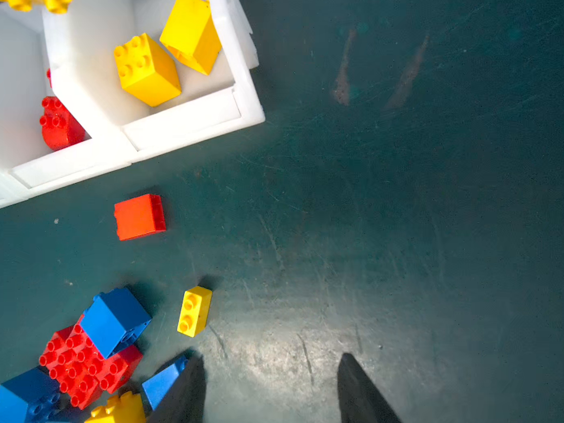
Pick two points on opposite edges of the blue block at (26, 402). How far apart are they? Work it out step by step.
Physical size ~ 4.9 cm
Edges: (9, 379), (41, 422)
Apparent size = sqrt((41 - 9)**2 + (422 - 379)**2) = 54 px
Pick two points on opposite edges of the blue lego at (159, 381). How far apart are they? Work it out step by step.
Physical size ~ 4.1 cm
Edges: (147, 398), (178, 358)
Apparent size = sqrt((178 - 147)**2 + (398 - 358)**2) = 51 px
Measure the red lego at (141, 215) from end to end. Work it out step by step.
Physical size ~ 4.2 cm
Edges: (117, 221), (163, 211)
Apparent size = sqrt((163 - 117)**2 + (221 - 211)**2) = 47 px
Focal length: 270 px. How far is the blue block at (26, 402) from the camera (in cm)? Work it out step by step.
Depth = focal length * physical size / apparent size = 270 * 4.9 / 54 = 24.5 cm
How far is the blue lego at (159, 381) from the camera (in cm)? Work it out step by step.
Depth = focal length * physical size / apparent size = 270 * 4.1 / 51 = 21.7 cm
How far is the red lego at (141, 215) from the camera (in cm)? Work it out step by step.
Depth = focal length * physical size / apparent size = 270 * 4.2 / 47 = 24.1 cm
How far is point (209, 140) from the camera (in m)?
0.241
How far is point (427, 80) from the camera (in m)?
0.198
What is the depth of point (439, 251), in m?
0.193
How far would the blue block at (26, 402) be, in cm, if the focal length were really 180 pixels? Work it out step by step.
Depth = focal length * physical size / apparent size = 180 * 4.9 / 54 = 16.3 cm
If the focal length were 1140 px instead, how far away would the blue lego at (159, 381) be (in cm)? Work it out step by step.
Depth = focal length * physical size / apparent size = 1140 * 4.1 / 51 = 91.6 cm
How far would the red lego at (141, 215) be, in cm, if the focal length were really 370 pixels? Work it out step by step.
Depth = focal length * physical size / apparent size = 370 * 4.2 / 47 = 33.1 cm
